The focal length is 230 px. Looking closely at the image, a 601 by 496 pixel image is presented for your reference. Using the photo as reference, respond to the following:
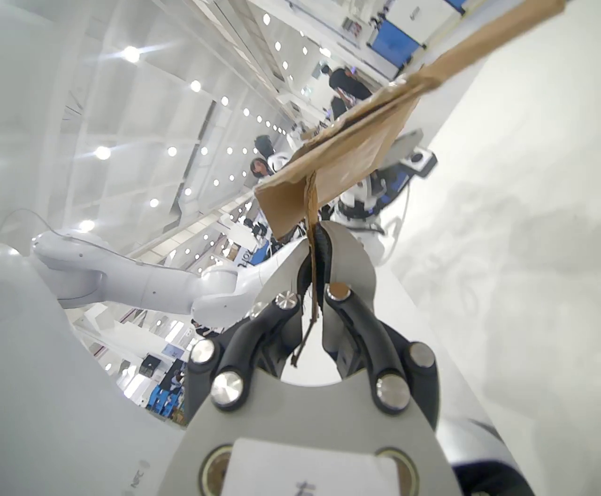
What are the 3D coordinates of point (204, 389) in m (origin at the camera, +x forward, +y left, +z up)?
(0.062, 0.029, -0.043)

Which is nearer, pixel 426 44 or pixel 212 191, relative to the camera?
pixel 426 44

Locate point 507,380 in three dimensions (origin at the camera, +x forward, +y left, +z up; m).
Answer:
(0.198, -0.183, -0.130)

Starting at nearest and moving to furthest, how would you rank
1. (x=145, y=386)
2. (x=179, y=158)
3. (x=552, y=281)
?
(x=552, y=281) < (x=145, y=386) < (x=179, y=158)

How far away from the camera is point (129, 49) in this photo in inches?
131.42

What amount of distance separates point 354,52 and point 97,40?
15.400 ft

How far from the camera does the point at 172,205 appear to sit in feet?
19.407

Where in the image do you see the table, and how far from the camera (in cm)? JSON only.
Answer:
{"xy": [516, 235], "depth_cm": 26.5}

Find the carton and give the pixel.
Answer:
[348, 151]

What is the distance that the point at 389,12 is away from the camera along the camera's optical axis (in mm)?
3952

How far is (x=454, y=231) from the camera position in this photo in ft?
1.186

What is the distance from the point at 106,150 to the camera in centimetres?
377.9

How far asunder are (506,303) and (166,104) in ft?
19.365

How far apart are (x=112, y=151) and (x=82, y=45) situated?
162.5 cm

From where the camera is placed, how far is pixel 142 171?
4645 millimetres

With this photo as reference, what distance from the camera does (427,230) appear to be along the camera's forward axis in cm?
42.3

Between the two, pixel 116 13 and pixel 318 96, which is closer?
pixel 116 13

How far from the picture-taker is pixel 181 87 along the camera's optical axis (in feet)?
14.797

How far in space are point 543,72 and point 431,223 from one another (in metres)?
0.314
